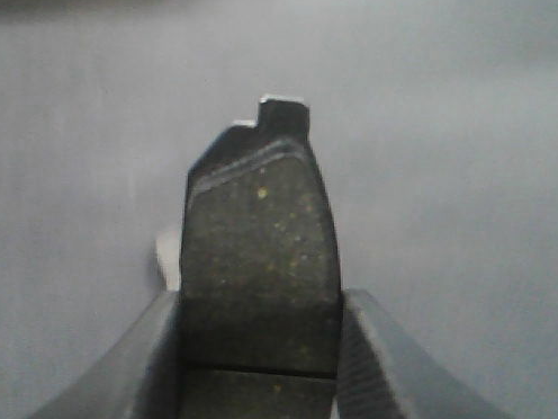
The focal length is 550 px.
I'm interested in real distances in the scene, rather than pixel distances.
Please compute the straight-line distance between the spot at pixel [216, 115] and the spot at pixel [534, 158]. Tell me briefly.
approx 36.4cm
Where along the depth axis is the spot at pixel [216, 115], counting from the camera? Answer in a sentence.
That's 65.6cm.
The spot at pixel [20, 382] is how far from the camera? Tell me briefly.
About 39.1cm.
The spot at pixel [6, 351] or the spot at pixel [534, 158], which one's closer? Answer in a sentence.
The spot at pixel [6, 351] is nearer the lens.
the depth at the spot at pixel [61, 331]? Answer in a sentence.
The camera is 42.3cm from the spot at pixel [61, 331].
